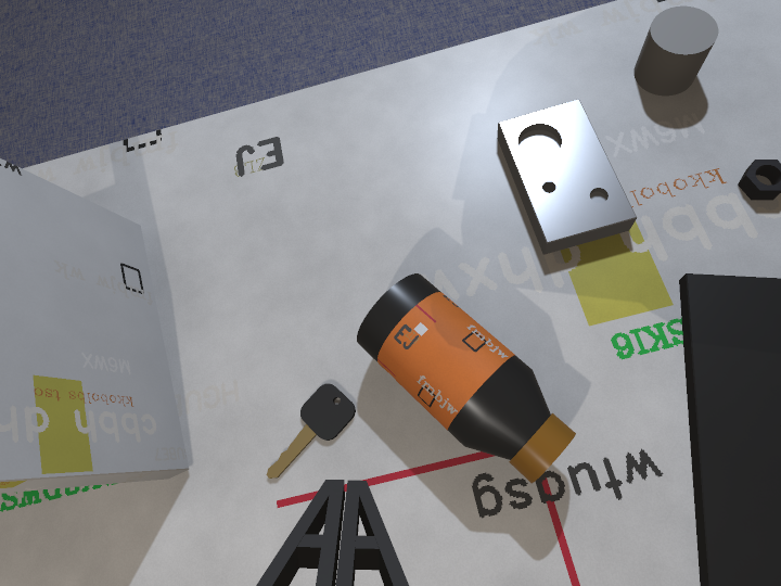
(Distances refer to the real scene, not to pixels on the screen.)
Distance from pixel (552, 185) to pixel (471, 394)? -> 0.14 meters.
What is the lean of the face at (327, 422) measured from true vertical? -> 90°.
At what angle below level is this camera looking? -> 68°.
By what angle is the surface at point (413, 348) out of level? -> 23°.
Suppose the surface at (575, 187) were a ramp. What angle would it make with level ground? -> 0°.
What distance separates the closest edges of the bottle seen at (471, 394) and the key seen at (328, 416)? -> 0.03 meters.
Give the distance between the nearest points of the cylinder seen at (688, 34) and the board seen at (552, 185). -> 0.04 meters.
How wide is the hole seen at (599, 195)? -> 0.01 meters.
